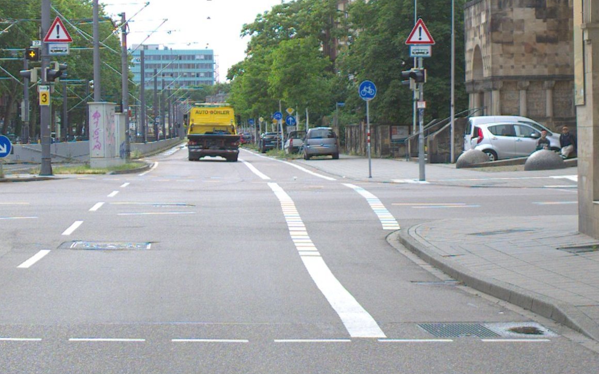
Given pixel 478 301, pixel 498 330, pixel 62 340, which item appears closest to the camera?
pixel 62 340

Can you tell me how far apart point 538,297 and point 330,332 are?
2.82 metres

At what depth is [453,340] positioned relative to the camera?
1244 centimetres

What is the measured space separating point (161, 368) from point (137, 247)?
11516mm

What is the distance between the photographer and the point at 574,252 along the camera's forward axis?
2002 cm

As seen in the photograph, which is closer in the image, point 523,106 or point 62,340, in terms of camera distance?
point 62,340

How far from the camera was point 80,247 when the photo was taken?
2219 centimetres

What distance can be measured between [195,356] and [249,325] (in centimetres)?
200

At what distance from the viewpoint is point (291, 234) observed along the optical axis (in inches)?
986

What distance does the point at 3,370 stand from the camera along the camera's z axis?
10.6 metres

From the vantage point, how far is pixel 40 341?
39.9 ft

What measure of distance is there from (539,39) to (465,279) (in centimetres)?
5426

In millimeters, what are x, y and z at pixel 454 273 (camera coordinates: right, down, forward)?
(1700, 947, 19616)

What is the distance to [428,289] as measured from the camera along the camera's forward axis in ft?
56.4

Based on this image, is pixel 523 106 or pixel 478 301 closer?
pixel 478 301

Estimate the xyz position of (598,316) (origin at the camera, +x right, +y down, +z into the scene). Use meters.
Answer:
(2.25, 0.97, 13.48)

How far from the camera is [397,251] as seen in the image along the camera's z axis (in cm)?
2234

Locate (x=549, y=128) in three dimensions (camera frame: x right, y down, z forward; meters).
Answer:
(9.08, -2.12, 65.02)

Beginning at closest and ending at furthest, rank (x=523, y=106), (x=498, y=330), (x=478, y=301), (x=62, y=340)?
(x=62, y=340), (x=498, y=330), (x=478, y=301), (x=523, y=106)

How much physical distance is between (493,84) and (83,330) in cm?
6552

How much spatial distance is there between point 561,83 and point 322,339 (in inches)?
2401

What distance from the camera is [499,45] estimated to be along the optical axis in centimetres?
7419
